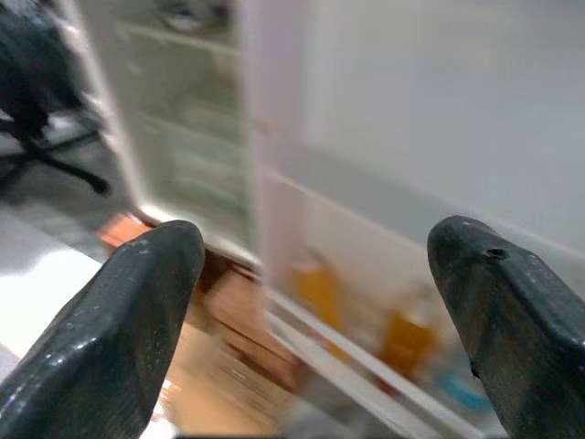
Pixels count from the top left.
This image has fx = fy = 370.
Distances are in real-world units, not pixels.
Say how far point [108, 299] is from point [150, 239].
20 mm

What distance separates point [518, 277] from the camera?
67 mm

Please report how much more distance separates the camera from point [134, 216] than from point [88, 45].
304 mm

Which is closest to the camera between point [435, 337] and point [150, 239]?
point [150, 239]

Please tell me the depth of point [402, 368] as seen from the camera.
478 mm

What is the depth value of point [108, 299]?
60 mm

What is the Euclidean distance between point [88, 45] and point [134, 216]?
424 mm

